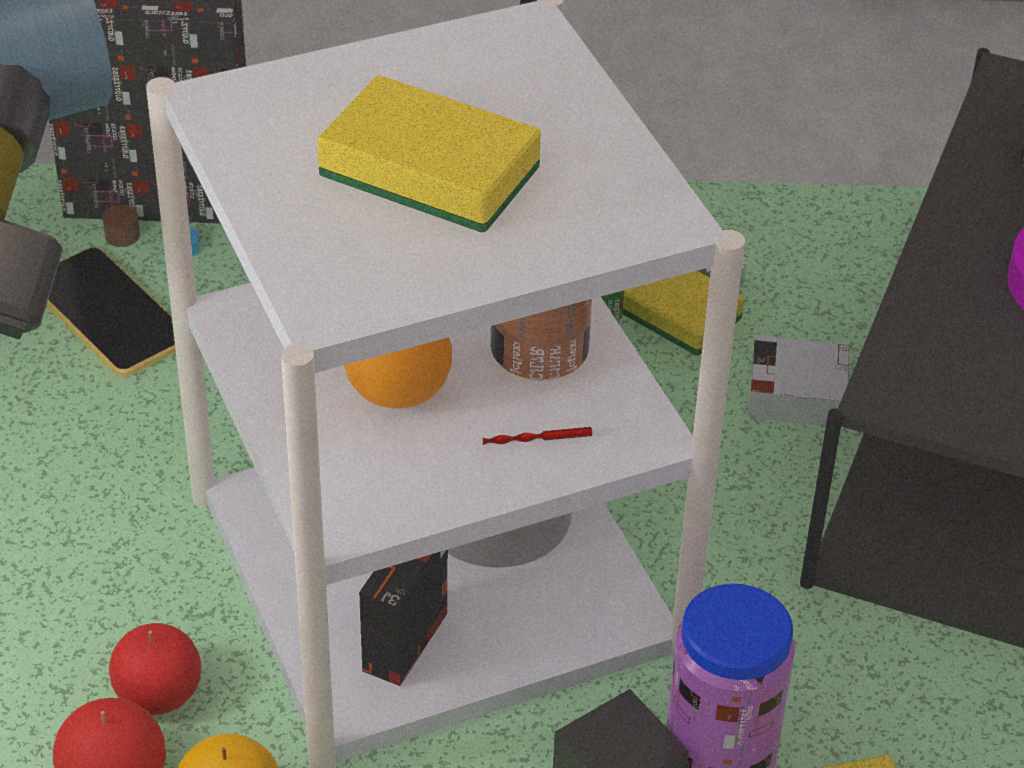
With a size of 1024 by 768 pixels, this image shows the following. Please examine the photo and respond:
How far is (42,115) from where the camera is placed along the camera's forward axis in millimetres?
1410

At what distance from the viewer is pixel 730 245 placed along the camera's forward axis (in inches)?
52.52

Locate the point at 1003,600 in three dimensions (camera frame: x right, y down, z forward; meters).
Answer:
(0.351, 0.154, 1.628)

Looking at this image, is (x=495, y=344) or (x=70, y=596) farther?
(x=70, y=596)

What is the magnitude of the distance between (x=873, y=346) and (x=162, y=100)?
0.514 metres

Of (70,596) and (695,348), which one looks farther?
(695,348)

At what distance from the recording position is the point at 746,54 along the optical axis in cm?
320.7

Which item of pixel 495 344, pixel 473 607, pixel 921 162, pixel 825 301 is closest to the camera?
pixel 495 344

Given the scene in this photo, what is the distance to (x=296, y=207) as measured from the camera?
4.431 feet

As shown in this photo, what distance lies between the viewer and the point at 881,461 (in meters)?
1.724

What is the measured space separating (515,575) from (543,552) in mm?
28

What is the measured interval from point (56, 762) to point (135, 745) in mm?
54

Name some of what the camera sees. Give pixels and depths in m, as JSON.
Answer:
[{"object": "sponge", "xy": [429, 153], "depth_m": 1.343}, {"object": "phone", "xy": [111, 312], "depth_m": 1.829}]

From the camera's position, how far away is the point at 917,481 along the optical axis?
1710 mm

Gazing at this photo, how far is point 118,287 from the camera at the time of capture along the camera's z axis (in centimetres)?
185.0

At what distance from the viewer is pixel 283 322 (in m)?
1.278

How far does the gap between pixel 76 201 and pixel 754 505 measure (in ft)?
2.074

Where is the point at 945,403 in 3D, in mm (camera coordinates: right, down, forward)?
(292, 13, 1538)
